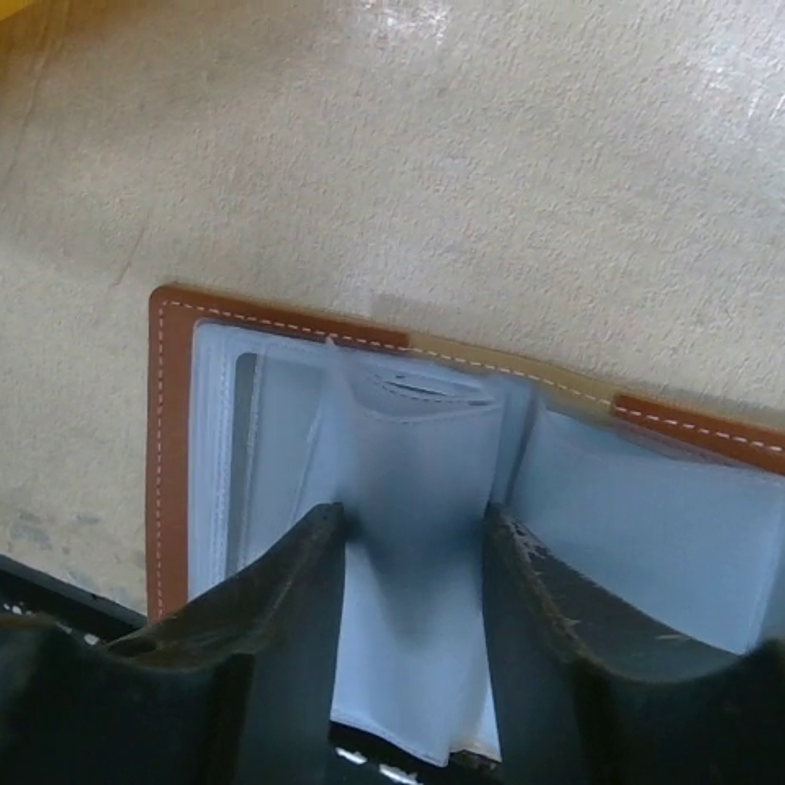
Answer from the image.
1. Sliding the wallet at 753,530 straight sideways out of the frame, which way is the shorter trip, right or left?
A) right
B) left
A)
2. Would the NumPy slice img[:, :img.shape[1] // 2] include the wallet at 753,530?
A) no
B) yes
A)
